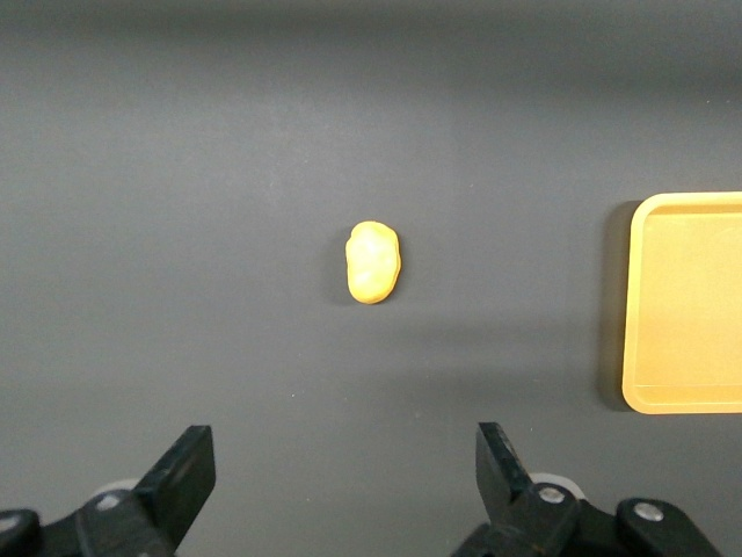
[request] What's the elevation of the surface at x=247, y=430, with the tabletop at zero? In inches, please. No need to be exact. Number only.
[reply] 0
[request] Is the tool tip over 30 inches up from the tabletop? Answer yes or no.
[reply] No
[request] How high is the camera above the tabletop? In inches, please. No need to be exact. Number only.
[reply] 21
